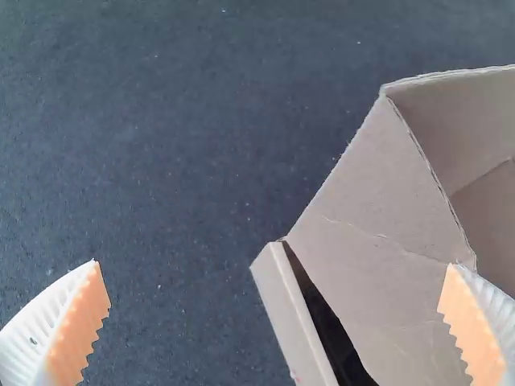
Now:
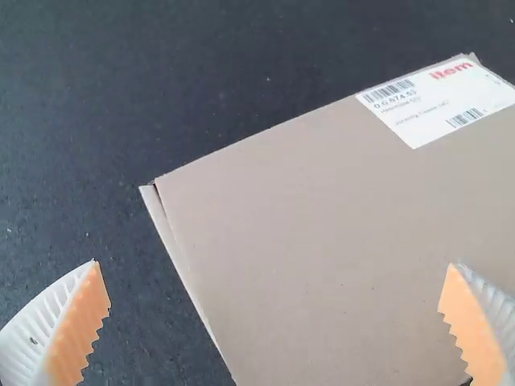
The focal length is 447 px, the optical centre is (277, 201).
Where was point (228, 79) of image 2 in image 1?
[297, 157]
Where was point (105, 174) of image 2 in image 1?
[180, 231]
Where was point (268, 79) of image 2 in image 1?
[331, 161]
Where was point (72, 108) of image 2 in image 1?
[144, 161]
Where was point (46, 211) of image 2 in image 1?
[114, 258]
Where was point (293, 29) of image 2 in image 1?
[353, 117]
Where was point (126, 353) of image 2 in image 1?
out of view
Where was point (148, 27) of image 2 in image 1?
[222, 94]
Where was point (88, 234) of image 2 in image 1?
[159, 286]
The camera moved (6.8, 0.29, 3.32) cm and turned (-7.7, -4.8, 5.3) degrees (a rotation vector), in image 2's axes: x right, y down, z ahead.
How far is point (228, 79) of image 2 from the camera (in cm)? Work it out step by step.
Match in image 1: (297, 157)
Lens distortion: small
Without the rotation = (297, 157) rotated by (7.7, 4.8, -5.3) degrees = (329, 91)
Disparity in x = 329 - 228 = 101 px
Pixels from centre = 329 - 277 = 52 px
Depth = (focal length * move right - pixels from centre * move ahead) / disparity = (447 * 6.8 - 52 * 3.32) / 101 = (3039.6 - 172.64) / 101 = 2866.96 / 101 = 28.4 cm
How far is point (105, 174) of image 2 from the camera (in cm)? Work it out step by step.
Match in image 1: (180, 231)
Lens distortion: too large to triangulate
Estimated depth ~ 26.1 cm
